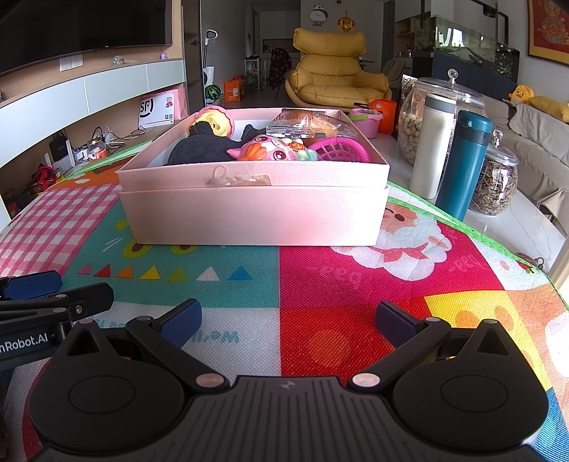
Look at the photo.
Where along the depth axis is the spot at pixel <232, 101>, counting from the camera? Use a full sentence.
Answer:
The distance between the lens and the spot at pixel <232, 101> is 345 centimetres.
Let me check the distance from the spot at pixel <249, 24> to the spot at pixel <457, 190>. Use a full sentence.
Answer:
Measured point to point, the spot at pixel <249, 24> and the spot at pixel <457, 190> are 572 centimetres apart.
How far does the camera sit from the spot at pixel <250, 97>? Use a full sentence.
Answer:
The distance between the lens and the spot at pixel <250, 97> is 371 centimetres.
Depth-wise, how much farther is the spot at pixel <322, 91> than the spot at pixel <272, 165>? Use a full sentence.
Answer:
Seen from the camera, the spot at pixel <322, 91> lies further off than the spot at pixel <272, 165> by about 139 centimetres.
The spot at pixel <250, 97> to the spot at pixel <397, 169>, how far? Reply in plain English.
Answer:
Straight-line distance, the spot at pixel <250, 97> to the spot at pixel <397, 169>: 380 centimetres.
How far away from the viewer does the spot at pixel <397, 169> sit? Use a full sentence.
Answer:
The spot at pixel <397, 169> lies at roughly 64 centimetres from the camera.
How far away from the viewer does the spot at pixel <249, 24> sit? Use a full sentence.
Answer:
The distance between the lens and the spot at pixel <249, 24> is 402 centimetres.
